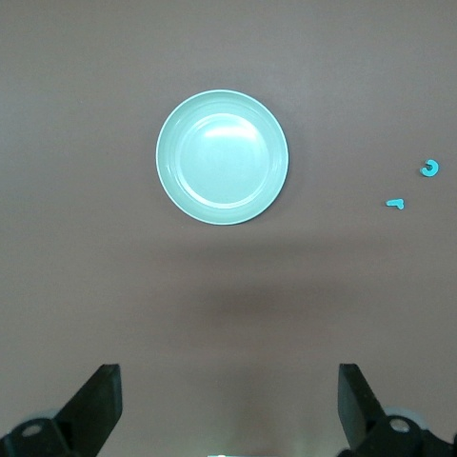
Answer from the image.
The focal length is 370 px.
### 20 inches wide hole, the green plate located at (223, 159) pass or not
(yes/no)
yes

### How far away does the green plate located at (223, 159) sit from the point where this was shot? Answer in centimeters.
56.4

